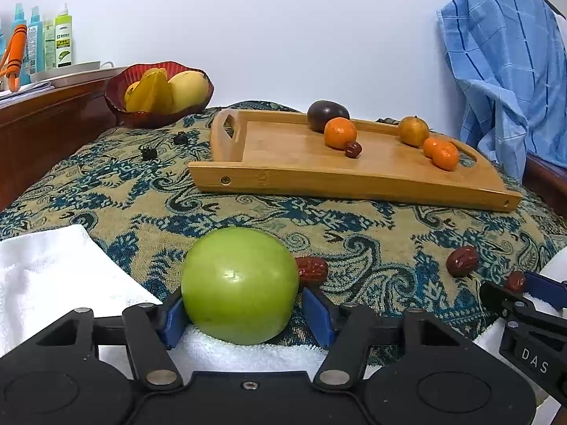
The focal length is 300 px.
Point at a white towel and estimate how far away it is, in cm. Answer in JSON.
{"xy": [30, 279], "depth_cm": 14.4}
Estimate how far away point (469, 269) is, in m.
0.175
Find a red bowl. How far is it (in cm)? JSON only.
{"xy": [118, 85], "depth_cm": 51.7}
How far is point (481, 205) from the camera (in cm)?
25.3
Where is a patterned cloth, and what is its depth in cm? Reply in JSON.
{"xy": [140, 206], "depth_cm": 23.9}
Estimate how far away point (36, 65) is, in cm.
48.1
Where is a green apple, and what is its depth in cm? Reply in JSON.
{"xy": [239, 275], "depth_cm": 11.6}
